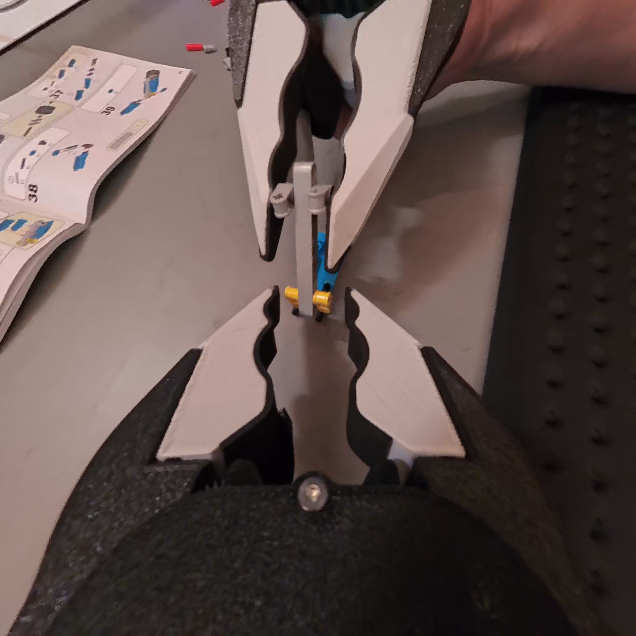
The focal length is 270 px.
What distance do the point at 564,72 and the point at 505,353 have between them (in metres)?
0.228

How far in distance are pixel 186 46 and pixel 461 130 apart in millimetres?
279

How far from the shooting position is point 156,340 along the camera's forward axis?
176 millimetres

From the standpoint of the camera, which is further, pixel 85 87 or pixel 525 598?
pixel 85 87

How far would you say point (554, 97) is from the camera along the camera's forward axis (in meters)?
0.237

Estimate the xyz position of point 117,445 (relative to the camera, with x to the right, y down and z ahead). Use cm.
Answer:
(-4.6, 3.0, 6.3)

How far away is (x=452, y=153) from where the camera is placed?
236mm

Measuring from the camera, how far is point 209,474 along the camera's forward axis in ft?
0.197

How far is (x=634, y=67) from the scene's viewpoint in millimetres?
206

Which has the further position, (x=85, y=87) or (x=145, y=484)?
(x=85, y=87)

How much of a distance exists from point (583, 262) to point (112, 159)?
0.343m

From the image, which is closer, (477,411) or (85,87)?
(477,411)

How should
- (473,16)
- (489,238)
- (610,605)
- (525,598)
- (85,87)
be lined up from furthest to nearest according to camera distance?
(85,87) > (489,238) > (473,16) > (610,605) > (525,598)

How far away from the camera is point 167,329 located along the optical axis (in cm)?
17.8

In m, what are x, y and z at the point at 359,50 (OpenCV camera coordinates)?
(0.016, -0.101, 0.103)

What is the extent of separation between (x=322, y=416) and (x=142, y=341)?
123 millimetres

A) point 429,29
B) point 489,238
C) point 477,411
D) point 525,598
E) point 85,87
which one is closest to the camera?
point 525,598

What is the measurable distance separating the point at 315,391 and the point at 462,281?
0.129 metres

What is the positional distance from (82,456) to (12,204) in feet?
0.632

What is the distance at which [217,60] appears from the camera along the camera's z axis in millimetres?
269

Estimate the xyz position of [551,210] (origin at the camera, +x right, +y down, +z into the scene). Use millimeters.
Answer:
(166, -75, 194)

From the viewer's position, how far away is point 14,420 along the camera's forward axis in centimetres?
15.7

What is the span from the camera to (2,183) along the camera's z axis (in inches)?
7.96
